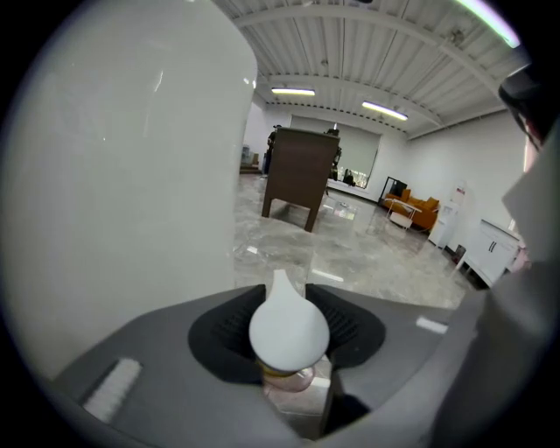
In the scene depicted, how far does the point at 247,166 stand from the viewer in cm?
456.6

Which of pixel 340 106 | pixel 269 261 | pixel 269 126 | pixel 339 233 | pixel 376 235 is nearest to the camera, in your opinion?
pixel 269 261

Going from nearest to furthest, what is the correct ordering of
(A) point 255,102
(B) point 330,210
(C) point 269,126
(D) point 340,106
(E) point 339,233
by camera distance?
(E) point 339,233, (B) point 330,210, (D) point 340,106, (A) point 255,102, (C) point 269,126

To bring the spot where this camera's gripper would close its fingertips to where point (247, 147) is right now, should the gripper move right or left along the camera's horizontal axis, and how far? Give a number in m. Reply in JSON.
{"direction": "left", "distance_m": 1.425}

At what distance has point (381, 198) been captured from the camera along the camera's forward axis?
3.81 m

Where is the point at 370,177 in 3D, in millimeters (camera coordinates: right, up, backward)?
(3166, 1643, -4137)

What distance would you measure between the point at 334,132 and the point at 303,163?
1.840 feet

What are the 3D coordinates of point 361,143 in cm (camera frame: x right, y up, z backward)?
(281.1, 284.2, -388.9)

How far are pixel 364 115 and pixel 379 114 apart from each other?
599 mm

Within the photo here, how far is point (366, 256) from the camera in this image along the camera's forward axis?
880mm

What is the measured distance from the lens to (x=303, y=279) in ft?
1.94

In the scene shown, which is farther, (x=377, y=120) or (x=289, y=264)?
(x=377, y=120)

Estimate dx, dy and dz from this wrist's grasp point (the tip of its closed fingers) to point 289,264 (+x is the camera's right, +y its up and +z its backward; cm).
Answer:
(2.5, -16.7, -56.0)

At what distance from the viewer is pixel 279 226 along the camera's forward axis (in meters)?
1.06

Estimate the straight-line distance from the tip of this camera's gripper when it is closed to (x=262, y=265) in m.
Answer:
0.55

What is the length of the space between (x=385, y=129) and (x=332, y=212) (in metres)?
4.47

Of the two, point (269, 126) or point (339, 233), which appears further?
point (269, 126)

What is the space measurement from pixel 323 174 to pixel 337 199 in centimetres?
224.4

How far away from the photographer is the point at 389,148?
3518mm

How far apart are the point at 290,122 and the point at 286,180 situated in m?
4.84

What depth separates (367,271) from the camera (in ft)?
2.36

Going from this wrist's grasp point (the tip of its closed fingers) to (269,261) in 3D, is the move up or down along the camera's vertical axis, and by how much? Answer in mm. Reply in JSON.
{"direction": "down", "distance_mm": 147}

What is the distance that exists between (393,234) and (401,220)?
3.083 feet

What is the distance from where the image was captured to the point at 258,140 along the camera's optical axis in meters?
4.77

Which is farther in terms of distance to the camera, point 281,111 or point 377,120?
point 281,111

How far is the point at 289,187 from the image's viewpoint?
99.6 cm

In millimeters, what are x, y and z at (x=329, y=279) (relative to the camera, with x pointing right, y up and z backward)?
(234, -289, -617)
